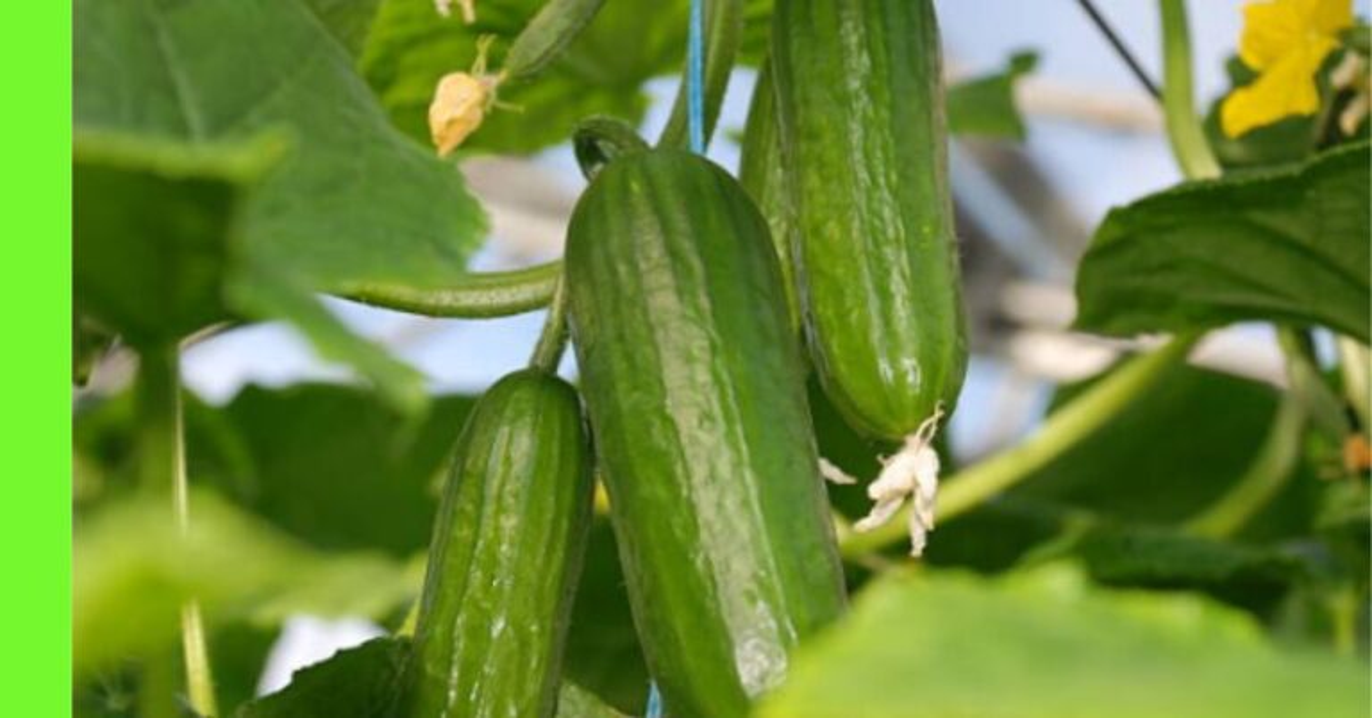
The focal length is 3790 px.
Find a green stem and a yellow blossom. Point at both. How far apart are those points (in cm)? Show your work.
Green stem: pixel (1037, 445), depth: about 91.1 cm
Yellow blossom: pixel (461, 102), depth: about 68.6 cm
Gap across the image: about 14.2 cm
Depth gap = 91.1 - 68.6 = 22.5 cm
Straight-line distance = sqrt(gap across the image^2 + depth gap^2) = sqrt(14.2^2 + 22.5^2) = 26.6 cm
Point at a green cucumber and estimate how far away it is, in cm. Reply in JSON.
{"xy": [770, 179], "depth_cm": 69.1}
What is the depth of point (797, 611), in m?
0.580
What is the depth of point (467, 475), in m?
0.635
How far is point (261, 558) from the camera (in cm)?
46.8
